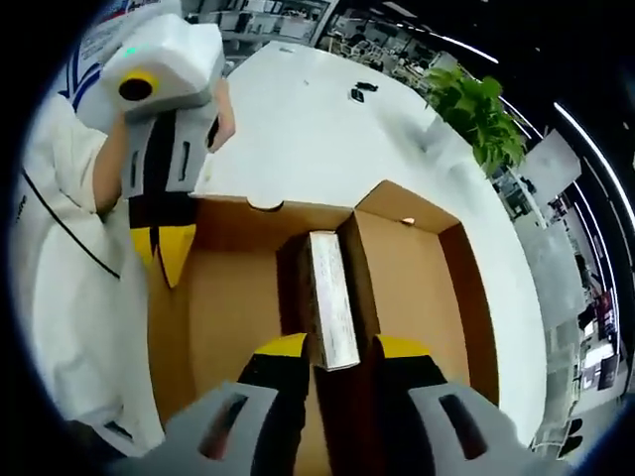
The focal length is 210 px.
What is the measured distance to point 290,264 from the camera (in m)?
0.23

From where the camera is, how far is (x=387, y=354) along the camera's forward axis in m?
0.08

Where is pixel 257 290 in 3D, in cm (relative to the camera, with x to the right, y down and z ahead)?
(-8.0, 5.0, 20.4)

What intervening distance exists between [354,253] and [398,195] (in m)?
0.07

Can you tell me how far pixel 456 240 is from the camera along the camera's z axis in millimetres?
242

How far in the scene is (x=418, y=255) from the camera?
0.690 feet

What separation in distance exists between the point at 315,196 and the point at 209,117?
201 millimetres

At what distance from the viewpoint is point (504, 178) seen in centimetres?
283.0

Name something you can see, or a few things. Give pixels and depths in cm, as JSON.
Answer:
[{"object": "white desk", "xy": [298, 110], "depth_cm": 40.3}, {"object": "open brown cardboard shoe box", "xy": [416, 279], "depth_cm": 19.1}, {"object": "small white-and-tan printed carton", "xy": [329, 297], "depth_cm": 16.3}]

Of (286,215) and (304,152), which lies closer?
(286,215)

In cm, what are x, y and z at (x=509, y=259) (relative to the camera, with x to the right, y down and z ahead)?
(60.5, 6.1, 53.3)

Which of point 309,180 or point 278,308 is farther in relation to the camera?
point 309,180

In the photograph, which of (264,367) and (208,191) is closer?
(264,367)

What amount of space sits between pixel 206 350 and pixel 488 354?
0.31 metres

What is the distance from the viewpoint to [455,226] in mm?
245

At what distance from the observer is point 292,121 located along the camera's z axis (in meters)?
0.37

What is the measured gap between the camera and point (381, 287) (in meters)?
0.16

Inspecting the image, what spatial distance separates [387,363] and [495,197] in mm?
1052
